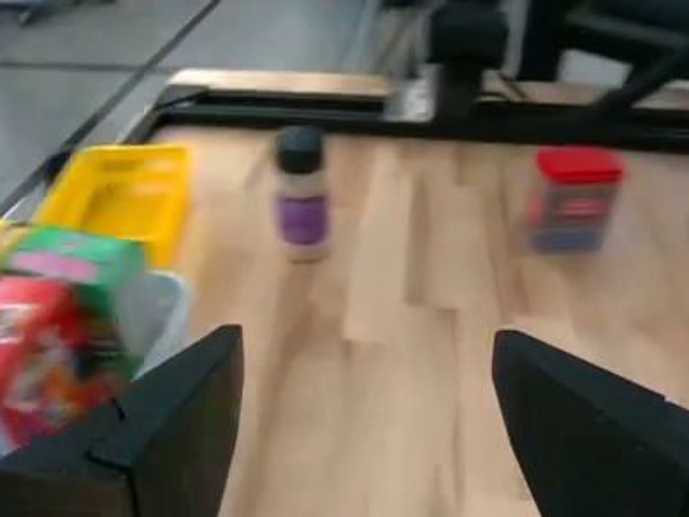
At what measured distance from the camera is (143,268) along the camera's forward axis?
0.326m

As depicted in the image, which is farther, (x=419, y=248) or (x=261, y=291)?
(x=419, y=248)

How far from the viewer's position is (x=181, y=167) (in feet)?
1.705

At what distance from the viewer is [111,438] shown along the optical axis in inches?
2.48

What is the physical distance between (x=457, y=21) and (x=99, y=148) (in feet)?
1.253

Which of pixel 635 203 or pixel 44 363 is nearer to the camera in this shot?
pixel 44 363

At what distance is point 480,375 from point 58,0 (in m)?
4.411

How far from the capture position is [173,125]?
69.9 centimetres

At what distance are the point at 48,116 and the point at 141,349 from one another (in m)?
2.686

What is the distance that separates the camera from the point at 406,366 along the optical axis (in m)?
0.414

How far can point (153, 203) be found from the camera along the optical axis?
0.563 m

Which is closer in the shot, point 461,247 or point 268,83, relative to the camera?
point 461,247

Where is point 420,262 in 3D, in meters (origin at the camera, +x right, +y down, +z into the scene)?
(0.066, 0.004, 0.503)

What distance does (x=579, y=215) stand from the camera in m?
0.493

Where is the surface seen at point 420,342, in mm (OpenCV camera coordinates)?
(57, 63, 434)

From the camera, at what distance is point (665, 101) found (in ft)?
2.366

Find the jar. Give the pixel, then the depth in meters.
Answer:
[299, 194], 0.459 meters

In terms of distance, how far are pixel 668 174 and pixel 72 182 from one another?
0.604 meters

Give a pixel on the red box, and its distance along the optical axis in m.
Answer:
[573,196], 0.479 m
